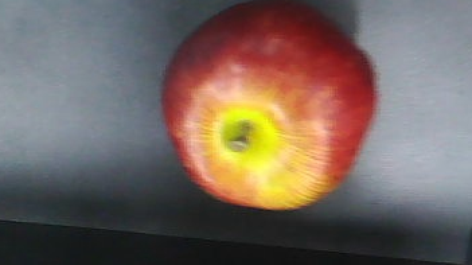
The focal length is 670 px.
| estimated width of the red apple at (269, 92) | 70 mm. |
